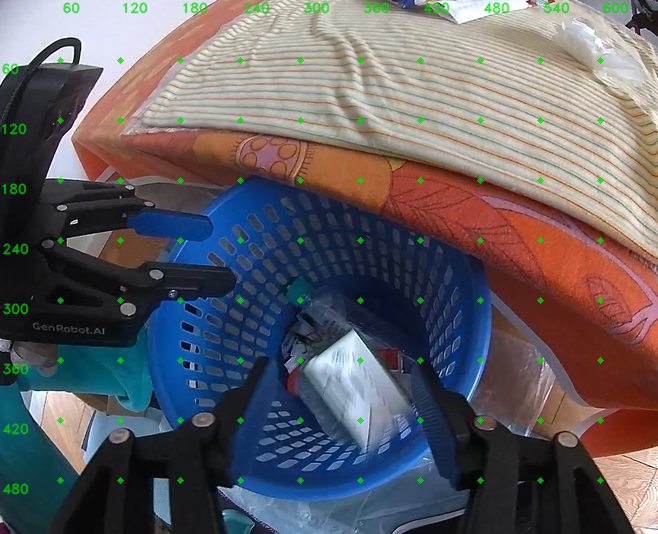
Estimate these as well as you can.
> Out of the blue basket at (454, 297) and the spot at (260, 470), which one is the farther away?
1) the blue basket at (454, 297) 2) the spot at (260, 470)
1) the blue basket at (454, 297)
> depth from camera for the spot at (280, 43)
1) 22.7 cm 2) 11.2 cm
1) 22.7 cm
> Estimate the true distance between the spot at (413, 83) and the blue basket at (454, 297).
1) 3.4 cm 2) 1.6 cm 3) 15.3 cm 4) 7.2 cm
3) 15.3 cm
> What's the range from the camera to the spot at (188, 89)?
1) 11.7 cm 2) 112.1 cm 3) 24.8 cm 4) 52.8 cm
3) 24.8 cm
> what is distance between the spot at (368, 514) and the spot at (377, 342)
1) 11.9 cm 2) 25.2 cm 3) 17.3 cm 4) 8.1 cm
2) 25.2 cm
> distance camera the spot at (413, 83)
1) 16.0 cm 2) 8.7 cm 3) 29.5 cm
1) 16.0 cm
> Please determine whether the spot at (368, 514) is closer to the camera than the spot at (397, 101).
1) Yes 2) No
2) No
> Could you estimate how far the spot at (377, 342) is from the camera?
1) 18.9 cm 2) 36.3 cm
2) 36.3 cm
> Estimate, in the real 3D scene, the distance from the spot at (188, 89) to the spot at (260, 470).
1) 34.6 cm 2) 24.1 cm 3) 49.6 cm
1) 34.6 cm
